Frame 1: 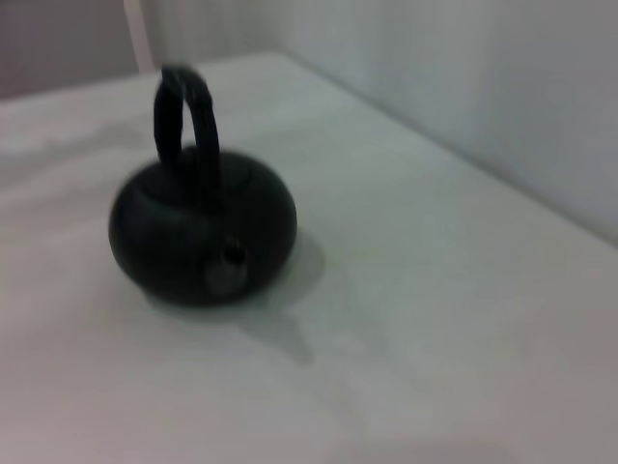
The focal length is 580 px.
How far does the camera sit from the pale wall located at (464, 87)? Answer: 20.2 in
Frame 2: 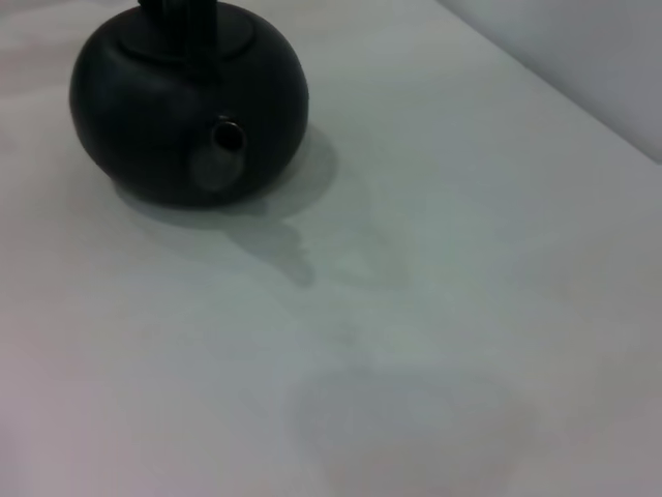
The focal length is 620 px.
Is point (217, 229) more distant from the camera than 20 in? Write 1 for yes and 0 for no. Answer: 0
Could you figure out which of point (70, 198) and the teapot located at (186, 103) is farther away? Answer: Point (70, 198)
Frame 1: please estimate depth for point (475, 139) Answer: 20.7 in
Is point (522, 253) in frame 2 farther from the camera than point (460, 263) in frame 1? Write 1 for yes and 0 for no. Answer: 0
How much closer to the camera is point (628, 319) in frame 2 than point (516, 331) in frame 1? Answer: 2.3 in
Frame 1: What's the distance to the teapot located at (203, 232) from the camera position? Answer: 13.9 in
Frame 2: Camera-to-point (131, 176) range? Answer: 12.7 in
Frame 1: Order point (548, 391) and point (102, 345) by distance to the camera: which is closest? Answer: Point (548, 391)
